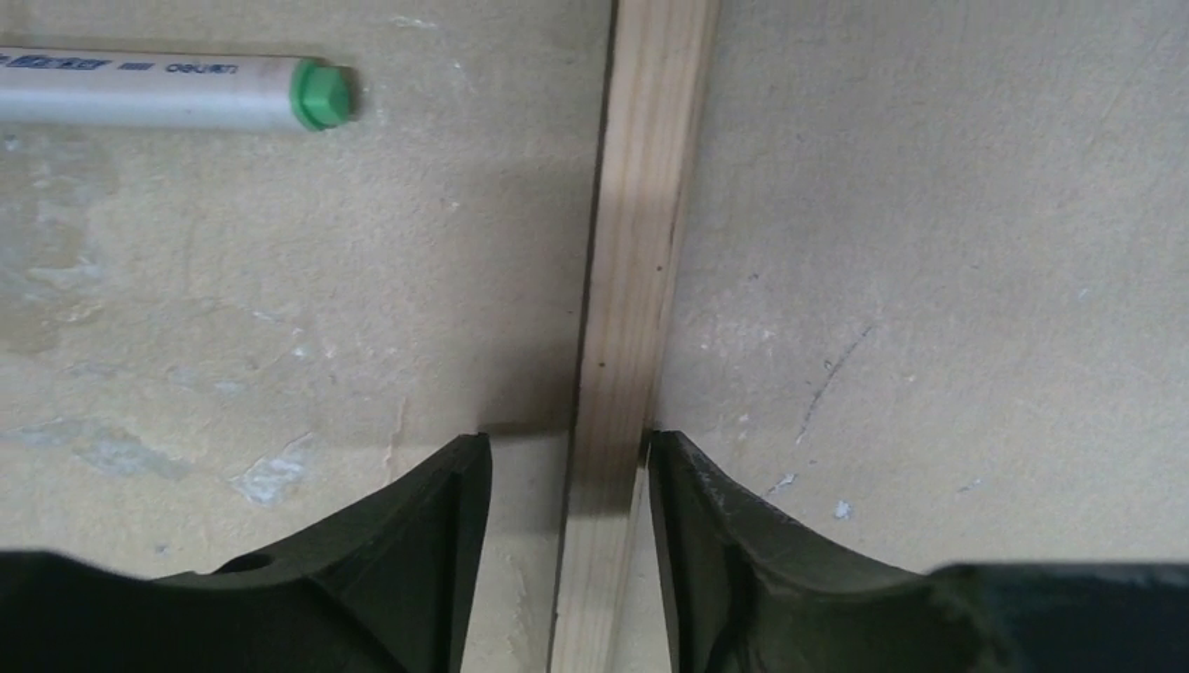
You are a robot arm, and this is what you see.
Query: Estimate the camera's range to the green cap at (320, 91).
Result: 0.110 metres.
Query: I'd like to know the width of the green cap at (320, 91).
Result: 0.011 metres.
